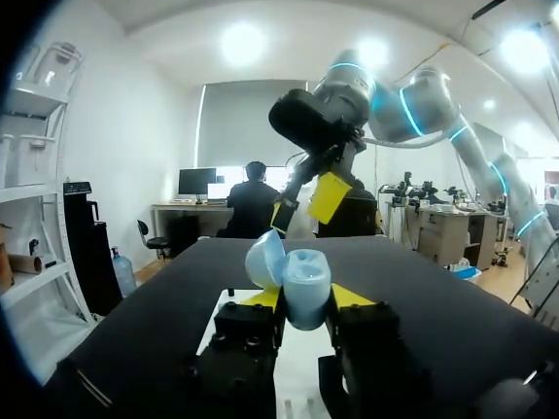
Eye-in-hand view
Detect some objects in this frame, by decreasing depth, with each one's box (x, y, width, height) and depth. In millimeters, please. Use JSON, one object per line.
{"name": "gray window blind", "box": [197, 81, 108, 86], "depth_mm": 2521}
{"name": "computer monitor", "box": [217, 166, 29, 20], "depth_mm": 2490}
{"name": "computer monitor", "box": [265, 166, 28, 26], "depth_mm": 2489}
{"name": "computer monitor", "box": [178, 168, 39, 26], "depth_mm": 2293}
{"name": "computer monitor", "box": [207, 183, 25, 18], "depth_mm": 2192}
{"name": "wooden desk", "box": [151, 201, 82, 35], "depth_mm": 1859}
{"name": "black office chair", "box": [137, 220, 33, 45], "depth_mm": 1509}

